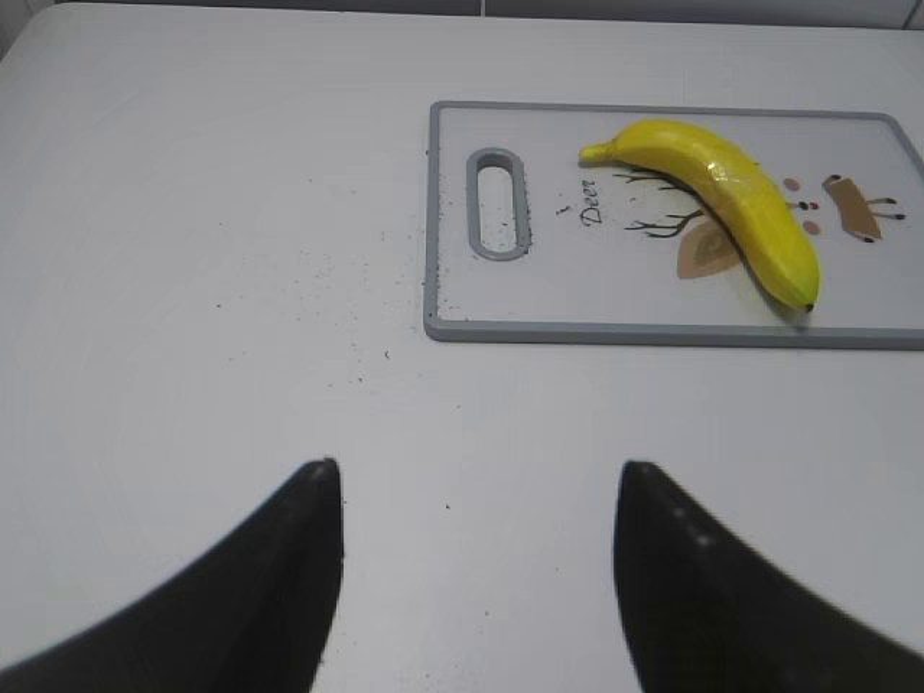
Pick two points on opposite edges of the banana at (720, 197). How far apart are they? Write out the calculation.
True span ≈ 16.2 cm
Endpoints: (623, 130), (819, 266)
Span in pixels = sqrt((819 - 623)^2 + (266 - 130)^2) = 239 px
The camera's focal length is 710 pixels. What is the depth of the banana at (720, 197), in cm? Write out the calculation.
Depth = focal length * true span / span in pixels = 710 * 16.2 / 239 = 48.1 cm
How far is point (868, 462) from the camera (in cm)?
36.7
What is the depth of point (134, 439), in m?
0.365
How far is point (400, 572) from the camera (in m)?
0.325
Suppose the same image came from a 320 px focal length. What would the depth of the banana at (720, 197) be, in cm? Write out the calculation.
Depth = focal length * true span / span in pixels = 320 * 16.2 / 239 = 21.7 cm
